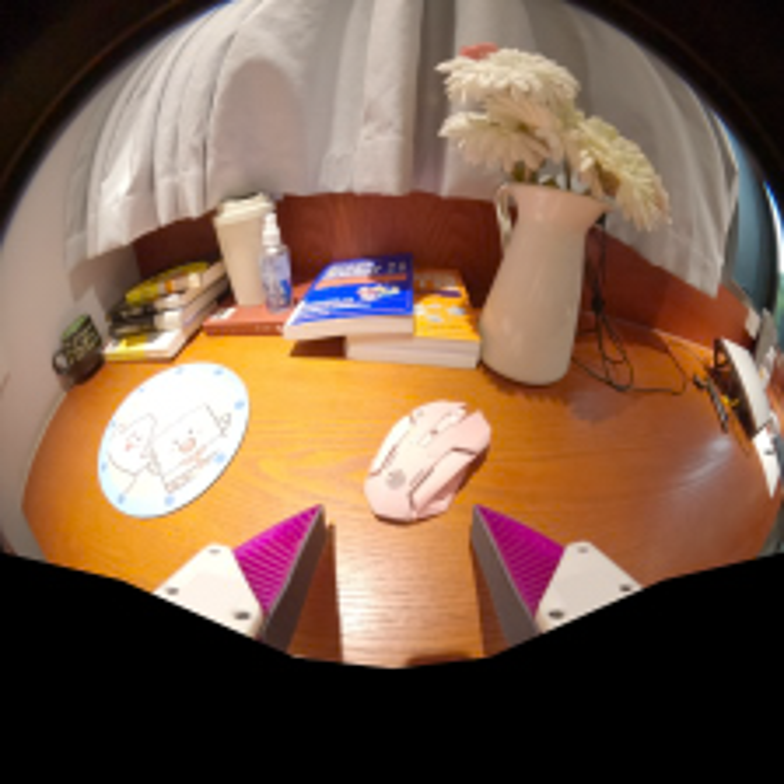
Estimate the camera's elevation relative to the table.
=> 21.2 cm.
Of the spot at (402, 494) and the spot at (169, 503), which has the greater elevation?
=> The spot at (402, 494).
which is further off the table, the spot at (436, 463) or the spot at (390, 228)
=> The spot at (390, 228).
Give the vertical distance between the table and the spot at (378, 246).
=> 7.6 cm.
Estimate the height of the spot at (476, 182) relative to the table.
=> 20.0 cm.
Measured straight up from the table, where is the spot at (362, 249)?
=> 7.0 cm.
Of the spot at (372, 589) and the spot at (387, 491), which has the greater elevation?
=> The spot at (387, 491).
